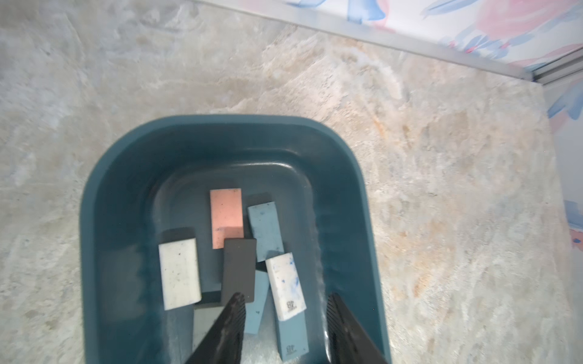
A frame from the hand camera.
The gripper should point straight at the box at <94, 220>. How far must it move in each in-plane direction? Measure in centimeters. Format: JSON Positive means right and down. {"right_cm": -9.2, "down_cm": -3.0}
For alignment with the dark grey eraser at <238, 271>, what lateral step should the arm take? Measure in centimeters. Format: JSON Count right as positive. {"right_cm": -3.7}
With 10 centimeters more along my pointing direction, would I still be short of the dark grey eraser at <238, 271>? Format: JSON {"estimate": false}
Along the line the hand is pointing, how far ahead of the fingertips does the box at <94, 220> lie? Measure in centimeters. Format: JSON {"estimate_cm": 1.8}
